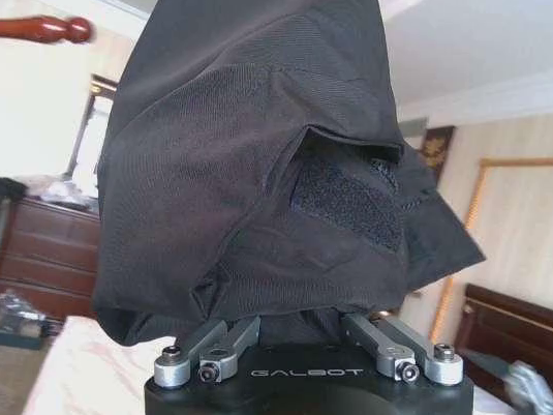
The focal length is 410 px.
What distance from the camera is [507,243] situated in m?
2.346

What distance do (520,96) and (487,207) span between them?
28.65 inches

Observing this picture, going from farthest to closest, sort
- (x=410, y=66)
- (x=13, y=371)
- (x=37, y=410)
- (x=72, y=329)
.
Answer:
(x=410, y=66)
(x=13, y=371)
(x=72, y=329)
(x=37, y=410)

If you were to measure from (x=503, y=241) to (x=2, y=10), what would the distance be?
148.17 inches

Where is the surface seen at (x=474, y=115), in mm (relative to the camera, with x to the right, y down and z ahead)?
(1394, -646, 2885)

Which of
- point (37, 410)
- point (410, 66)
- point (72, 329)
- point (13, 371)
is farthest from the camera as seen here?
point (410, 66)

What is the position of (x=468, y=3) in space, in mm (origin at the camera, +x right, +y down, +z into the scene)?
(942, -998, 2020)

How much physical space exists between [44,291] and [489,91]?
335.5 cm

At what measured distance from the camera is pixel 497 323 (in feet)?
7.183

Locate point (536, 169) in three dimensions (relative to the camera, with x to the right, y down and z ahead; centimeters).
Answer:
(148.1, -21.7, 232.5)

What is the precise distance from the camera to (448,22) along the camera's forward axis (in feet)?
7.298

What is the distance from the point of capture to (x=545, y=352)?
192.7 centimetres

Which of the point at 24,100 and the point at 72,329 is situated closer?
the point at 72,329

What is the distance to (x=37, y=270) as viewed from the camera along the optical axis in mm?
2757

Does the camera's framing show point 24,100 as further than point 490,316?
Yes

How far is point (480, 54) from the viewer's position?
2448mm

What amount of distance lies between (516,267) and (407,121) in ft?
5.634

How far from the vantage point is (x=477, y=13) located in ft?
6.832

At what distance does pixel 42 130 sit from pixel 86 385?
8.582 ft

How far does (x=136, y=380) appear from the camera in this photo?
123.9cm

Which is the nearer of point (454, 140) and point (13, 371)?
point (13, 371)

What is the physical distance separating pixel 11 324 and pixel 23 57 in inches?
76.69

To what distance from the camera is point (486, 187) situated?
8.553 feet
